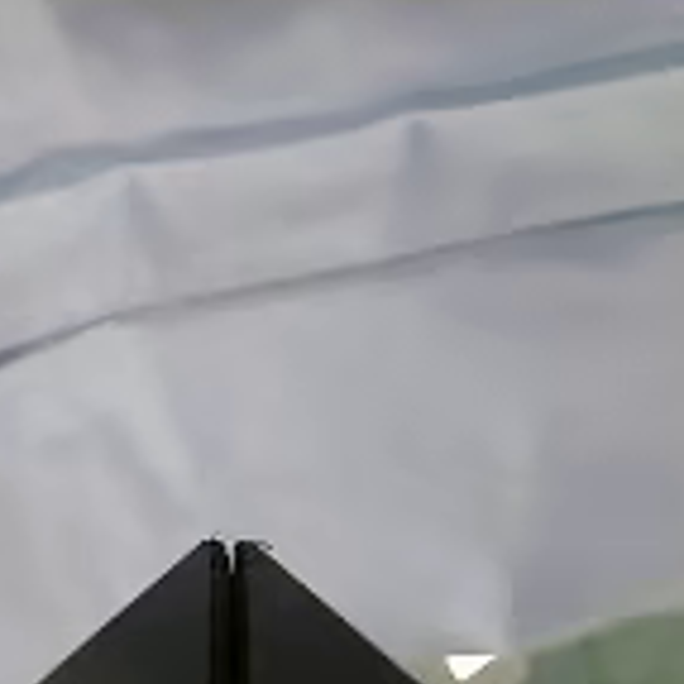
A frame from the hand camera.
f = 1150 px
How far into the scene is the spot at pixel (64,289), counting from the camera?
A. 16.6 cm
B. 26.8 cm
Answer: B. 26.8 cm
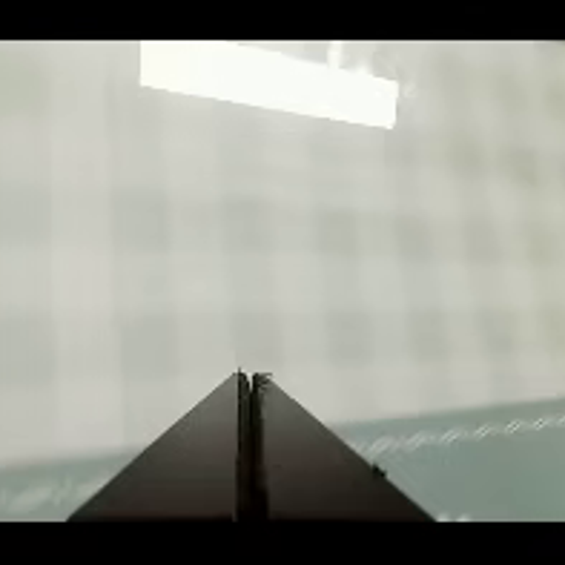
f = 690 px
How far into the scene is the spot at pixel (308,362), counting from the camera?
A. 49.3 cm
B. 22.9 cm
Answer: A. 49.3 cm
